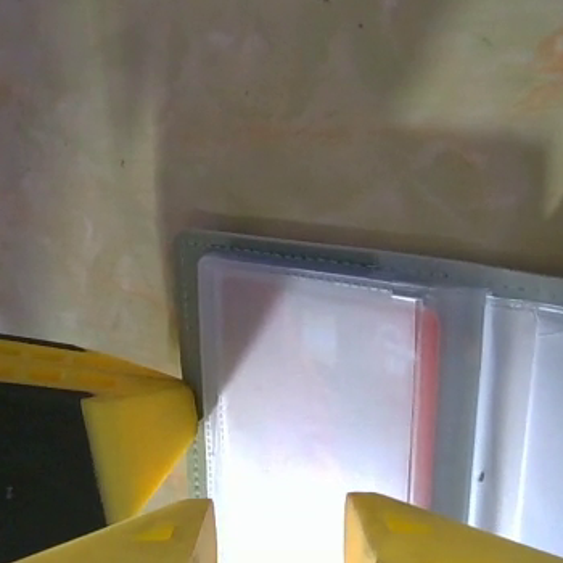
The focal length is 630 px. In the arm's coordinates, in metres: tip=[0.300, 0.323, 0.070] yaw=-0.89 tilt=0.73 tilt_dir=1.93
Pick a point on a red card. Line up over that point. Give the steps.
Red card: at (430, 377)
Going straight down, the gripper lands at: (418, 425)
Gap right in the image ≈ 0.002 m
Gap up in the image ≈ 0.010 m
Image right, in the arm's axes = (cos(yaw), sin(yaw)) = (cos(-0.89), sin(-0.89)) = (0.629, -0.777)
Image up, in the arm's axes = (-sin(yaw), cos(yaw)) = (0.777, 0.629)
Move = gap right · image right + gap up · image up = 0.002 · (0.629, -0.777) + 0.010 · (0.777, 0.629) = (0.009, 0.005) m
Goal = tip + move = (0.300, 0.323) + (0.009, 0.005) = (0.309, 0.328) m
Length of the move = √(0.009² + 0.005²) = 0.010 m
Lined up already (within 0.02 m)? 0.010 < 0.02, so yes
